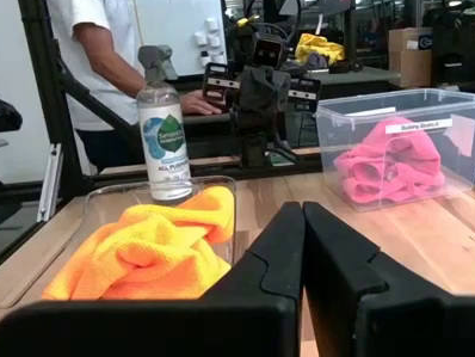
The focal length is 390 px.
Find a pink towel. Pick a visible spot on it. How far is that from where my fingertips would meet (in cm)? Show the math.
Where the fingertips would meet: pixel (305, 219), depth ≈ 10.9 cm
Pink towel: pixel (389, 168), depth ≈ 54.9 cm
Forward = object depth - fingertip depth = 54.9 - 10.9 = 44.0 cm
Right of the fingertips ≈ 16.1 cm
Down from the fingertips ≈ 0.4 cm
Distance = √(forward² + right² + down²) = √(44.0² + 16.1² + 0.4²) = 46.9 cm
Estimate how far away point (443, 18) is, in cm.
237.1
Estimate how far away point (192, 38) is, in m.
3.527
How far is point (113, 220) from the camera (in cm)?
63.3
